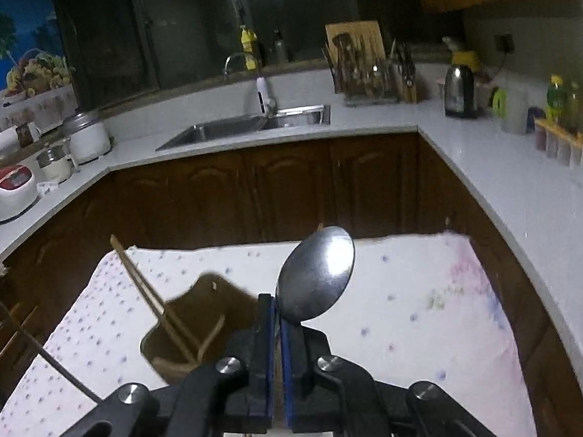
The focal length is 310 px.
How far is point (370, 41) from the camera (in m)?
1.286
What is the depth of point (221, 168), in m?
1.311
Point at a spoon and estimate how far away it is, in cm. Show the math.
Position in the image: (315, 273)
Edge pixels: (288, 320), (342, 228)
Span in the image = sqrt((342 - 288)**2 + (320 - 228)**2) = 107 px
Real span ~ 3.5 cm
Distance = focal length * real span / span in the image = 310 * 3.5 / 107 = 10.1 cm
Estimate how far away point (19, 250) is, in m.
0.872
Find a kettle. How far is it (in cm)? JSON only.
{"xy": [459, 85], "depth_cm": 98.3}
